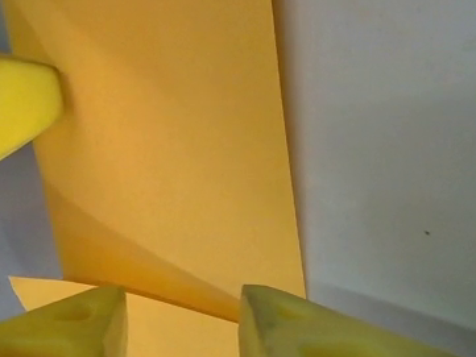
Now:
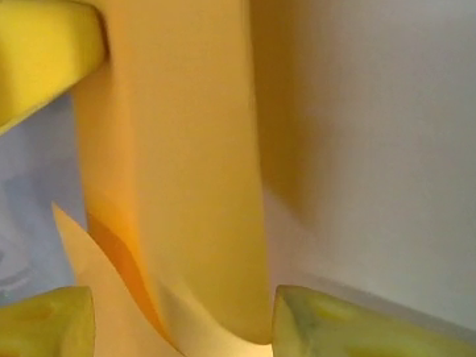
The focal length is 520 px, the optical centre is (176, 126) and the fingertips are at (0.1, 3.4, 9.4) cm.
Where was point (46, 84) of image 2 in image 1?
[19, 132]
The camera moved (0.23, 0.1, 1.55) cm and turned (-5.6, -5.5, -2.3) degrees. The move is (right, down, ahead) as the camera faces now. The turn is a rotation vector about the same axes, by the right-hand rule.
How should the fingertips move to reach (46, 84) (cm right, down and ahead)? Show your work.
Same point in image 1: (19, 132)
Lens distortion: small
With the camera's turn undone = (19, 132) rotated by (5.6, 5.5, 2.3) degrees = (72, 76)
Disparity in x = 72 − 46 = 26 px
Pixels from centre = 72 − 176 = -104 px
Depth = (focal length × move right − pixels from centre × move ahead) ÷ disparity = (520 × 0.23 − (-104) × 1.55) ÷ 26 = (119.6 − (-161.2)) ÷ 26 = 280.8 ÷ 26 = 10.8 cm
Right of the camera = (x − centre x) × depth ÷ focal length = (46 − 176) × 10.8 ÷ 520 = -2.7 cm
Down from the camera = (y − centre y) × depth ÷ focal length = (84 − 126) × 10.8 ÷ 520 = -0.9 cm
Offset = (right, down, depth) − fingertips = (-2.7, -0.9, 10.8) − (0.1, 3.4, 9.4) = (-2.8, -4.3, 1.4) cm
Is that point where the fingertips would close? no
